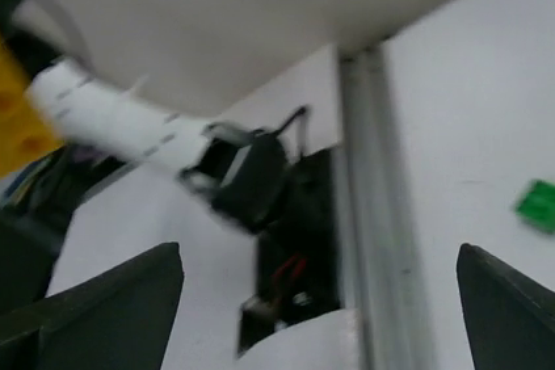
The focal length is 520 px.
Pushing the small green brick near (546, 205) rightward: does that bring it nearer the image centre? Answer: no
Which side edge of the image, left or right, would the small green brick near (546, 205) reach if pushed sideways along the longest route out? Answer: left
